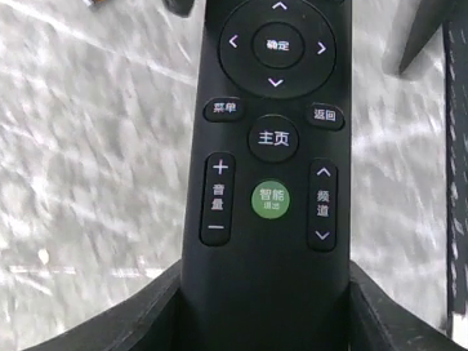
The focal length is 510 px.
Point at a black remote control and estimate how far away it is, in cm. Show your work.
Location: (261, 346)
Edges: (185, 216), (348, 218)
Size in the image = √((348 − 185)² + (218 − 216)²) = 163 px
Physical size ≈ 3.8 cm
Distance from the camera = focal length × physical size / size in the image = 510 × 3.8 / 163 = 11.9 cm
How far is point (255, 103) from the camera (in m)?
0.122
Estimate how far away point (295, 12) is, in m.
0.128
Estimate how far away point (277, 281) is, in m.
0.113
